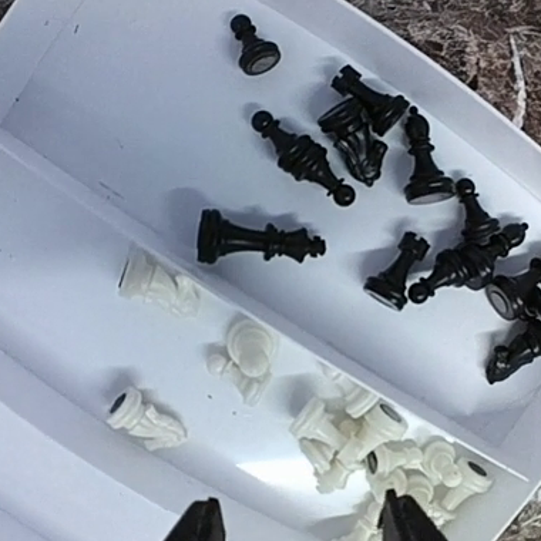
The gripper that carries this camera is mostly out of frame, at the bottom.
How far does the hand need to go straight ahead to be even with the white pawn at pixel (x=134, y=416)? 73 mm
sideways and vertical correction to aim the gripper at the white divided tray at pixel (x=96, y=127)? Left by 79 mm, up by 63 mm
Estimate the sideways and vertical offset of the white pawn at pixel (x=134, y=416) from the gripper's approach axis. Left by 63 mm, down by 39 mm
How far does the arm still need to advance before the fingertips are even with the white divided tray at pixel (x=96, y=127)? 118 mm
